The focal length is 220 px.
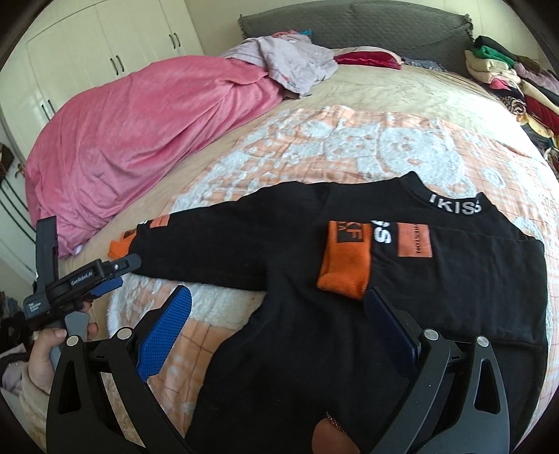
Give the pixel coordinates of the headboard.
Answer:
[349,24]

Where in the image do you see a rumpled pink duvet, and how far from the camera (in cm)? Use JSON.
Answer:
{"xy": [139, 115], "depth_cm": 37.6}

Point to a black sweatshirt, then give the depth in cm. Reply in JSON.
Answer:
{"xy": [338, 326], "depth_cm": 17.8}

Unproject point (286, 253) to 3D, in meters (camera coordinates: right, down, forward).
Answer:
(0.010, 0.026, 0.237)

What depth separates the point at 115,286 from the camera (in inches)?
9.67

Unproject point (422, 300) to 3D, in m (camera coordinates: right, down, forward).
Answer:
(0.136, 0.066, 0.161)

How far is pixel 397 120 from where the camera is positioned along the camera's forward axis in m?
0.417

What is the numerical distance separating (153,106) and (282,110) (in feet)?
1.250

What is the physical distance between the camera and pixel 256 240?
260 mm

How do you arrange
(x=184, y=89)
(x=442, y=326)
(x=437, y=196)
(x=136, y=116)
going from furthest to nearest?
(x=184, y=89) > (x=136, y=116) > (x=437, y=196) > (x=442, y=326)

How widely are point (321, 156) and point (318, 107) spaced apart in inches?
11.50

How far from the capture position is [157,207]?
1.331 ft

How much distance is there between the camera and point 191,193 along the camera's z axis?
385 millimetres

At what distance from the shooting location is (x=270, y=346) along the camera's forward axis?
0.174 meters

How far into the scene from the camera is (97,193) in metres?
0.389

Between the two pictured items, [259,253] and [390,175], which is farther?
[390,175]

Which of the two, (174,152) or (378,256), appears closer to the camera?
(378,256)

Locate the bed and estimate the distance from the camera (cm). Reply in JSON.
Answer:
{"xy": [384, 87], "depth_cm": 63.2}

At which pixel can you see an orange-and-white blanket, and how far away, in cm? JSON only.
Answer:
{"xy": [349, 147], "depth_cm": 37.7}

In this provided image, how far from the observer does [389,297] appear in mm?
172

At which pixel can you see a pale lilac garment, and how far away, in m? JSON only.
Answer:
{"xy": [289, 66], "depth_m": 0.670}

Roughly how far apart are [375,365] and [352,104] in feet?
2.103

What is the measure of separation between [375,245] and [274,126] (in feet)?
1.344
